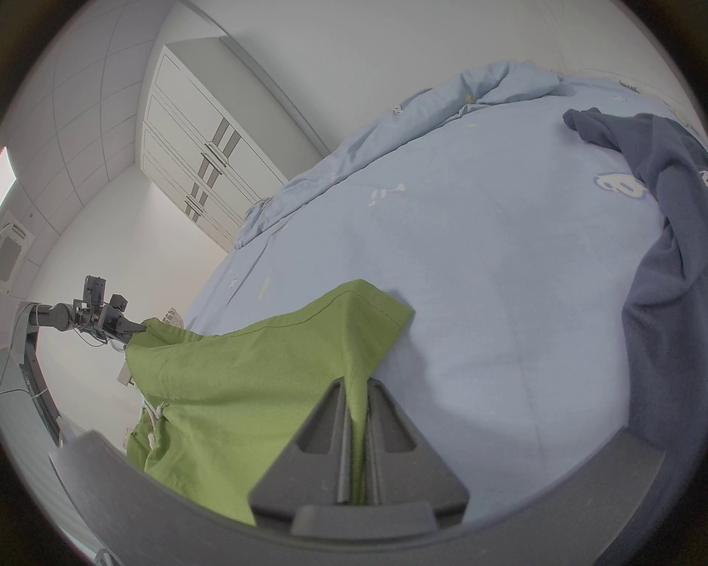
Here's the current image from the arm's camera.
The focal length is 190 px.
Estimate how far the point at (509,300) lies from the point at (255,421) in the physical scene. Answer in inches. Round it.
6 inches
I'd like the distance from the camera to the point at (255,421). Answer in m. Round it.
0.09 meters
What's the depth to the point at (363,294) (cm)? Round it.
10 centimeters
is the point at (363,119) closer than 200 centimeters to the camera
Yes
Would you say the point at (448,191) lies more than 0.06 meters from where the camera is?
Yes
